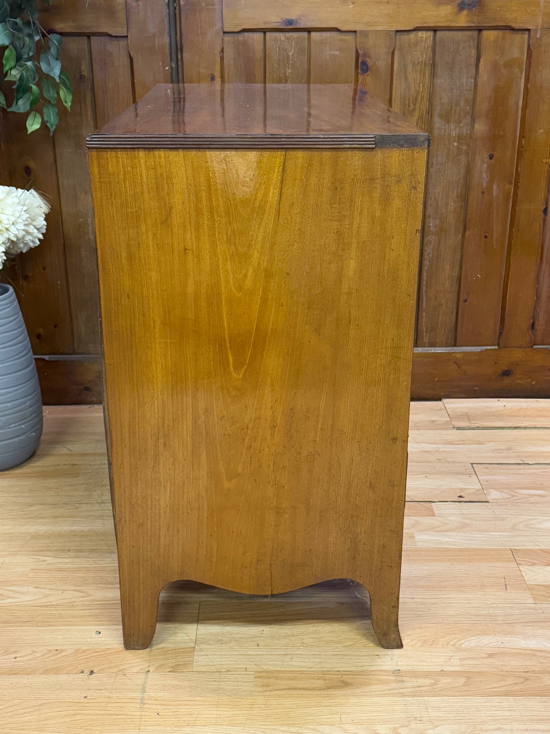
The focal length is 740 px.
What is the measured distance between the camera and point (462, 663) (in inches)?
48.3

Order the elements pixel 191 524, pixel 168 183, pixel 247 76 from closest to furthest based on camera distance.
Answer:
pixel 168 183, pixel 191 524, pixel 247 76

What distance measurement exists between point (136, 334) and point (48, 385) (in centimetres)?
116

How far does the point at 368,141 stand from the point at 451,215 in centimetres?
110

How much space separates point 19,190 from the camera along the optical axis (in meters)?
1.73

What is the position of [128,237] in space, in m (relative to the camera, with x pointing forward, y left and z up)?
(1.03, 0.20, 0.18)

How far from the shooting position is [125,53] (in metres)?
1.85

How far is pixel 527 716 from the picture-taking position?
112cm

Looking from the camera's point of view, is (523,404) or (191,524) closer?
(191,524)

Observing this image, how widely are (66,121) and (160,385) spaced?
3.58 ft

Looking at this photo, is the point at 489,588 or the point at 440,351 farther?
the point at 440,351

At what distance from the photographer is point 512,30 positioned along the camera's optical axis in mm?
1864

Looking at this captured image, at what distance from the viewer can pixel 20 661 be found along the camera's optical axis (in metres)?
1.22

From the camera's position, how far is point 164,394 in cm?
112

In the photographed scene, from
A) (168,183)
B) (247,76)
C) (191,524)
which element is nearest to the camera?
(168,183)

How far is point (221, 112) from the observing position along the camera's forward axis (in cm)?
122

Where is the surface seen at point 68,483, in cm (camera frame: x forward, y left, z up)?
(176, 49, -28)

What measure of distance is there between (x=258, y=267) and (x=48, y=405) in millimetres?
1306

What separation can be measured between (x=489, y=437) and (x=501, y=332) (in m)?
0.34

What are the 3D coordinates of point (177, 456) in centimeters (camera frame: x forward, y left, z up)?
(116, 15, -14)

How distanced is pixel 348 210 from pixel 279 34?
3.37ft

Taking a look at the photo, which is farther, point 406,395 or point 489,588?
point 489,588

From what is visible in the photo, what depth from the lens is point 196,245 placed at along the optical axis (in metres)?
1.04
